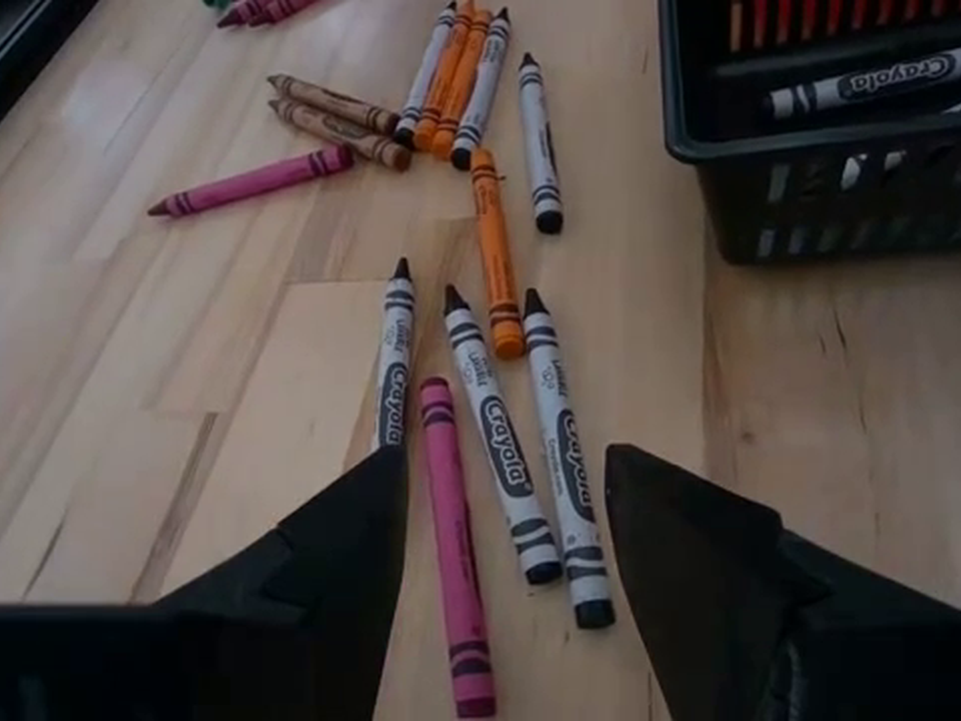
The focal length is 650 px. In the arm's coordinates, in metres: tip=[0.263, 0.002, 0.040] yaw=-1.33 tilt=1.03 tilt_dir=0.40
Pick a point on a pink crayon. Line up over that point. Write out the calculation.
Pink crayon: at (455, 541)
Going straight down, the gripper lands at: (558, 567)
Offset right in the picture: about -0.023 m
Offset up in the picture: about 0.010 m
Picture right, in the arm's axes = (cos(yaw), sin(yaw)) = (cos(-1.33), sin(-1.33)) = (0.238, -0.971)
Picture up, in the arm's axes = (-sin(yaw), cos(yaw)) = (0.971, 0.238)
Move = offset right * picture right + offset up * picture up = -0.023 * (0.238, -0.971) + 0.010 * (0.971, 0.238) = (0.004, 0.025) m
Target = tip + move = (0.263, 0.002) + (0.004, 0.025) = (0.267, 0.027) m
Length of the move = sqrt(0.004^2 + 0.025^2) = 0.025 m
Lined up already (within 0.02 m)? 0.025 >= 0.02, so no
